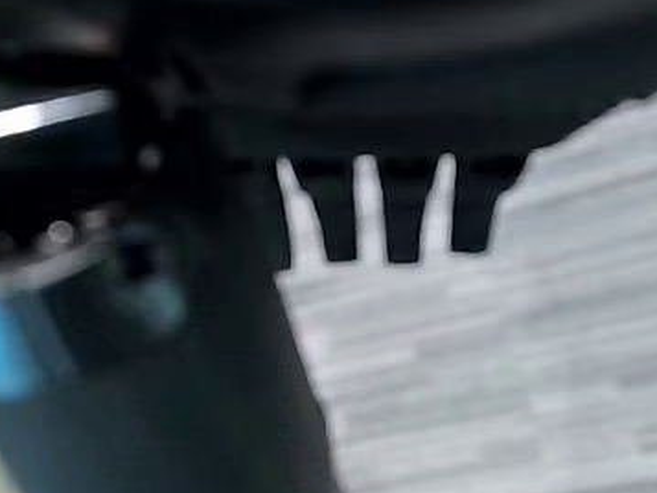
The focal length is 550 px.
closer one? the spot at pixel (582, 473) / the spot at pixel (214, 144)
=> That's the spot at pixel (214, 144).
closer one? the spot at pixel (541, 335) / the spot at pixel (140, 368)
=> That's the spot at pixel (140, 368).
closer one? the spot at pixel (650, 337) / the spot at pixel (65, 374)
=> That's the spot at pixel (65, 374).
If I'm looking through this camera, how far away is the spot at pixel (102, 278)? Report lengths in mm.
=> It's roughly 65 millimetres from the lens.
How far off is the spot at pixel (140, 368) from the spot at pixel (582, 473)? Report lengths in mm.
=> Close to 587 millimetres.
